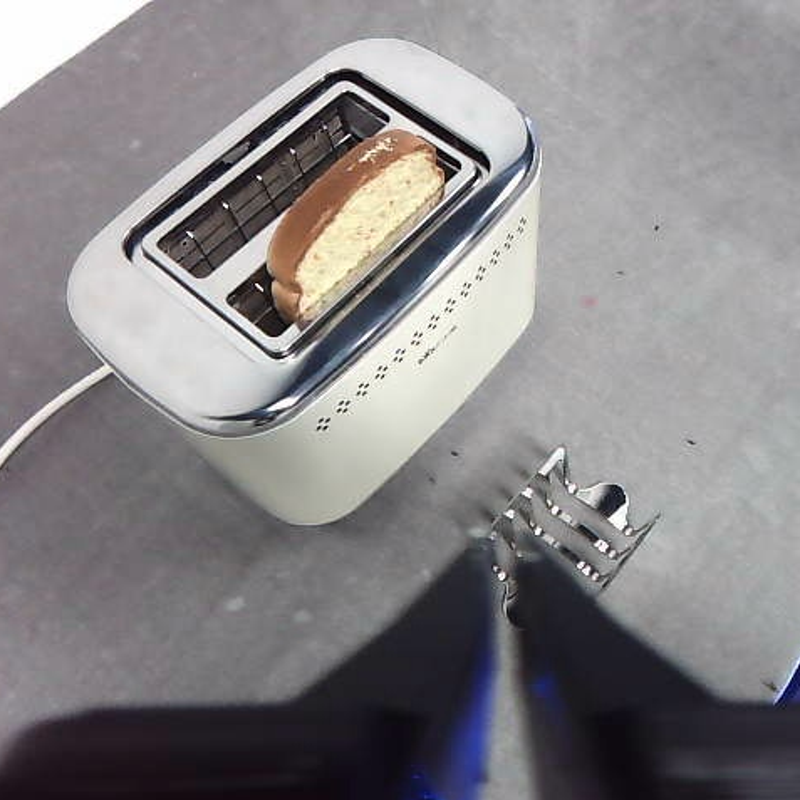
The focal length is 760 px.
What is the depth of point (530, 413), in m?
0.549
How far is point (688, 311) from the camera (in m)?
0.584
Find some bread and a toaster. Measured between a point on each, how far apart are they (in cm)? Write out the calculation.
Bread: pixel (381, 188), depth: about 37.9 cm
Toaster: pixel (307, 411), depth: about 36.8 cm
Offset across the image: about 11.6 cm
Depth offset = 37.9 - 36.8 = 1.1 cm
Distance = sqrt(offset across the image^2 + depth offset^2) = sqrt(11.6^2 + 1.1^2) = 11.7 cm
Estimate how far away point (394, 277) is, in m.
0.384
